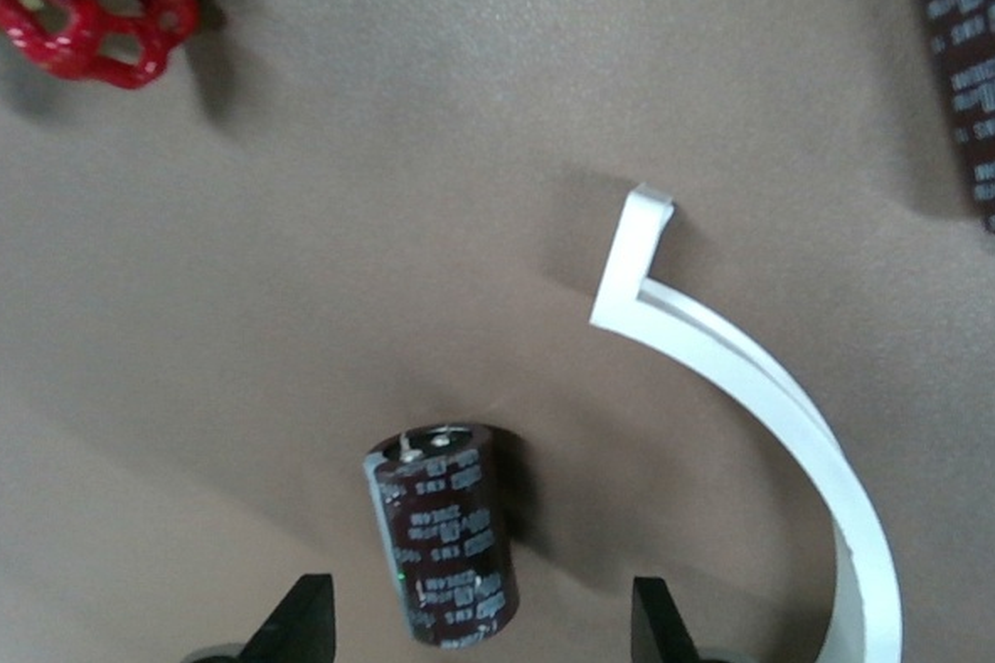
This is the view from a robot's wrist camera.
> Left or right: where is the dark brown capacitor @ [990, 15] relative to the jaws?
right
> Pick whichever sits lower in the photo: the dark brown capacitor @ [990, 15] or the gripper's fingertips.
the gripper's fingertips
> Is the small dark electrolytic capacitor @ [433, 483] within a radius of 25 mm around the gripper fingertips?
no
